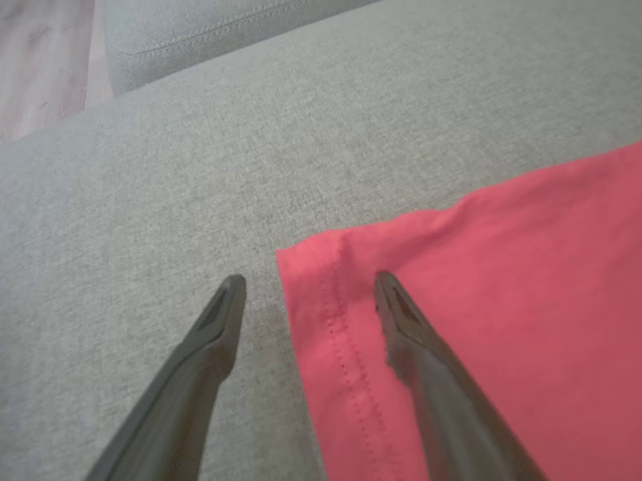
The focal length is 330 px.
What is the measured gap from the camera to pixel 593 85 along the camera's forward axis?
0.142m

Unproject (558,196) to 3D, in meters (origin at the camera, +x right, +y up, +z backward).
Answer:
(0.080, 0.015, -0.112)

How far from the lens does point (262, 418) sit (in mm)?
92

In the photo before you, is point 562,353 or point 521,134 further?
point 521,134

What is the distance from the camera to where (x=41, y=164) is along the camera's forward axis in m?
0.188

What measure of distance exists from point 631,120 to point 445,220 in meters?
0.091

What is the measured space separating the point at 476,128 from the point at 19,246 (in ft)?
0.707

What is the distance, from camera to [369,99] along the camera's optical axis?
160mm

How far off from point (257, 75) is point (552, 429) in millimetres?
210

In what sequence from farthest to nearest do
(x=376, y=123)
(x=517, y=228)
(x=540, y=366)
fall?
(x=376, y=123), (x=517, y=228), (x=540, y=366)

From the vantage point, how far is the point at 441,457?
0.211ft

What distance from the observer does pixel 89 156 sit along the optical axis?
18.1 centimetres

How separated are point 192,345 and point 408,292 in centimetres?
5.9

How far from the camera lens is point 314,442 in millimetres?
87

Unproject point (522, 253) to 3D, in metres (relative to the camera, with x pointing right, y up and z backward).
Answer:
(0.063, -0.004, -0.103)

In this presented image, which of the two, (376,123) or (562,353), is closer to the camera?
(562,353)

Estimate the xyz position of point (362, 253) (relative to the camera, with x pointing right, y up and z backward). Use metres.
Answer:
(0.014, -0.004, -0.109)

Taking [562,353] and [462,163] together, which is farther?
[462,163]

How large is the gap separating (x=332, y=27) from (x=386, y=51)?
0.193 ft

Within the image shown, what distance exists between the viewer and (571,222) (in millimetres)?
107

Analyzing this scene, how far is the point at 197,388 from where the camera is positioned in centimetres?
6.7

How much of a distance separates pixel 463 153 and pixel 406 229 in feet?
0.150

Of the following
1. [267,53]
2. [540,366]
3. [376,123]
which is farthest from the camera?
[267,53]
